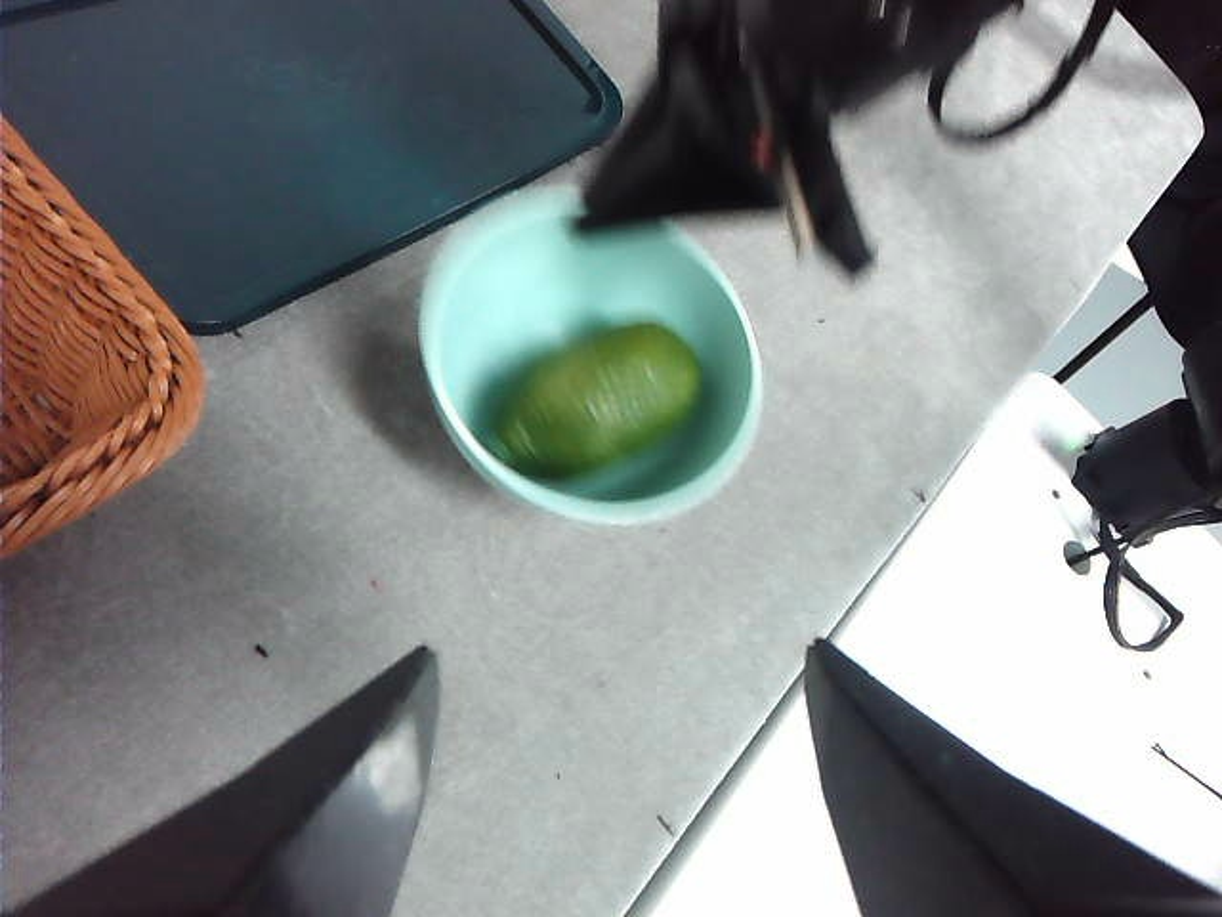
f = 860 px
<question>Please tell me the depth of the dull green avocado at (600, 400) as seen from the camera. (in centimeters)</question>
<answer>34 cm</answer>
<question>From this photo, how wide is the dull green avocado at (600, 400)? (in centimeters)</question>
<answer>5 cm</answer>
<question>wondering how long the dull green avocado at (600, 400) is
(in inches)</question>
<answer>4 in</answer>
